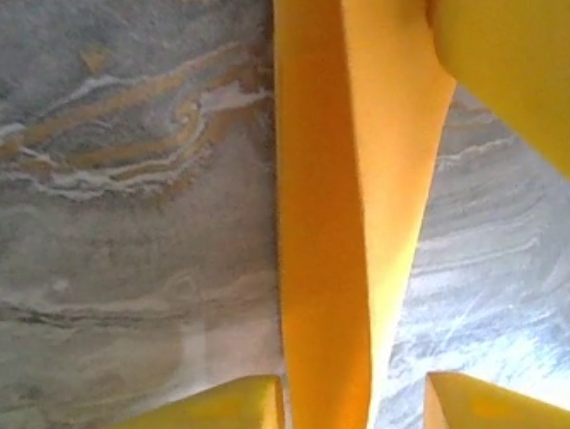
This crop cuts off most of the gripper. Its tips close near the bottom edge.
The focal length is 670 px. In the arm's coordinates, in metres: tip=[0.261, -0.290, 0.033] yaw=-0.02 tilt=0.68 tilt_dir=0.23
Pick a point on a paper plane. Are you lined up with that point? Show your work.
Paper plane: at (359, 89)
Going straight down, the gripper lands at: (283, 355)
Error right in the image ≈ 0.012 m
Error up in the image ≈ 0.041 m
Image right, in the arm's axes = (cos(yaw), sin(yaw)) = (cos(-0.02), sin(-0.02)) = (1.000, -0.020)
Image up, in the arm's axes = (-sin(yaw), cos(yaw)) = (0.020, 1.000)
Move = error right * image right + error up * image up = 0.012 * (1.000, -0.020) + 0.041 * (0.020, 1.000) = (0.013, 0.041) m
Goal = tip + move = (0.261, -0.290) + (0.013, 0.041) = (0.274, -0.249) m
Distance to move = sqrt(0.013^2 + 0.041^2) = 0.043 m
Lined up (within 0.02 m)? 0.043 >= 0.02, so no
